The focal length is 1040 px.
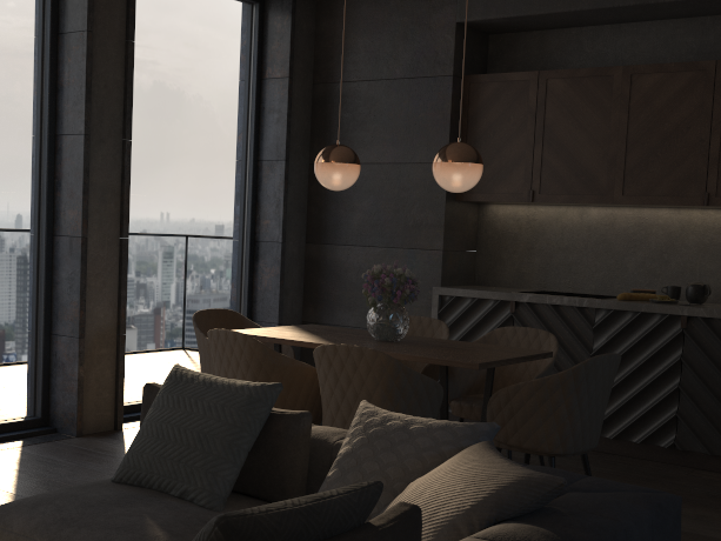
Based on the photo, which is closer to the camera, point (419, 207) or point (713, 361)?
point (713, 361)

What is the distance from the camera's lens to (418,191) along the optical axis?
24.2 feet

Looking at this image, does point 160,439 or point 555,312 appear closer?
point 160,439

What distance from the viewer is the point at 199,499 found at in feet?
11.0

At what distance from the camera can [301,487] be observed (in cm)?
351

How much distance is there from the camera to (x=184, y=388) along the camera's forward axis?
3670mm

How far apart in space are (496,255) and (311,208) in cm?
144

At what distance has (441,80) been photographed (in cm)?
728

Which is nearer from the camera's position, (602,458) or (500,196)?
(602,458)

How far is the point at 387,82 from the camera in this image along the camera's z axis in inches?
296

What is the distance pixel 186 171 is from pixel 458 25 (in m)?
2.11

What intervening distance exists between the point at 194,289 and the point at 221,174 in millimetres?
864

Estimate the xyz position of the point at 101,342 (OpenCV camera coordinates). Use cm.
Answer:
(-159, 44, 628)

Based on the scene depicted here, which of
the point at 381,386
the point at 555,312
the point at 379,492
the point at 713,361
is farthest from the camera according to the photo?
the point at 555,312

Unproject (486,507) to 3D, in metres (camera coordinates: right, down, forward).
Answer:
(0.32, 0.61, 2.69)

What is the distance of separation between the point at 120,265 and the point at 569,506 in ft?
13.5

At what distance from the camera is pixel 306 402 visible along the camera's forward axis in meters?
4.77

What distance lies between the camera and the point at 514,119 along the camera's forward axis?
7.13 meters

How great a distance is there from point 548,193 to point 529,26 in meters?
1.20

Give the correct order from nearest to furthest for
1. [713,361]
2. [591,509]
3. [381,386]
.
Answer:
[591,509] → [381,386] → [713,361]

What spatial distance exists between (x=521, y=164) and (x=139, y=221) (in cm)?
259

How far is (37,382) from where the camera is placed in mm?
6209

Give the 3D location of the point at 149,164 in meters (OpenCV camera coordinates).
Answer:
(-1.41, -0.71, 6.90)
